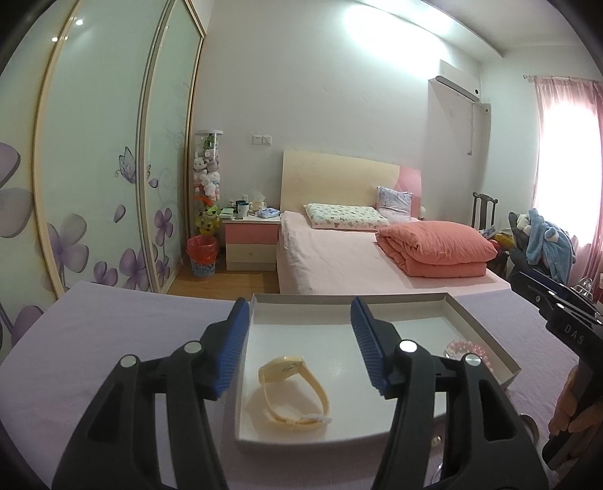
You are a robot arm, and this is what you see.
Can you tell how far the bed at (358, 260) is from the camera (cm)?
129.6 cm or so.

Tell me the distance from the camera to the point at (236, 248). [cm]
It's 185.9 cm away.

Is the gap between the camera and the point at (198, 76) smaller than 100 cm? Return a boolean.
False

So is the shallow white box at (339, 299) further from the camera than 60 cm, would you say? Return a boolean.
False

What distance is there between the shallow white box at (339, 299) and the pale yellow watch at (292, 392) (cm)?
Just about 16.0 cm.

